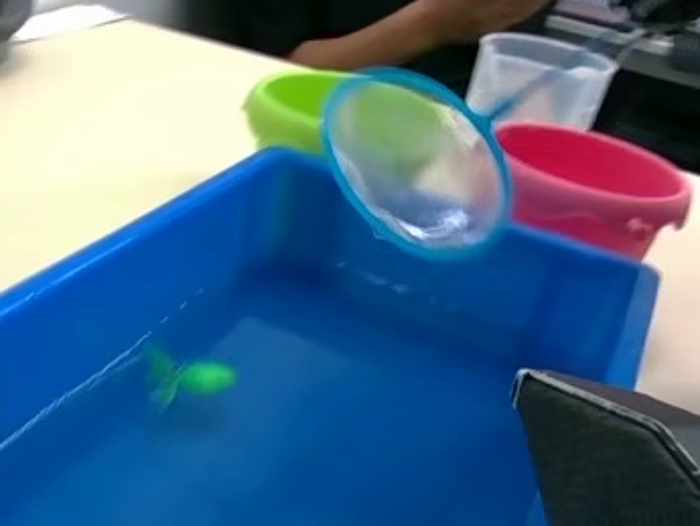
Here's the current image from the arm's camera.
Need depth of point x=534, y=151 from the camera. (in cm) Approx. 47.5 centimetres.
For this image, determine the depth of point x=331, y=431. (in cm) Approx. 32.1 centimetres.
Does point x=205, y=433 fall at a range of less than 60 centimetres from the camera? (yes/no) Yes.
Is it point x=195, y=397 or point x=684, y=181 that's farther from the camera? Point x=684, y=181.
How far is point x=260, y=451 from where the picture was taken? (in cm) Approx. 30.1 centimetres.
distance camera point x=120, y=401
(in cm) Approx. 30.2 centimetres.
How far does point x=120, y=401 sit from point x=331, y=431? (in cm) Approx. 8.6 centimetres.
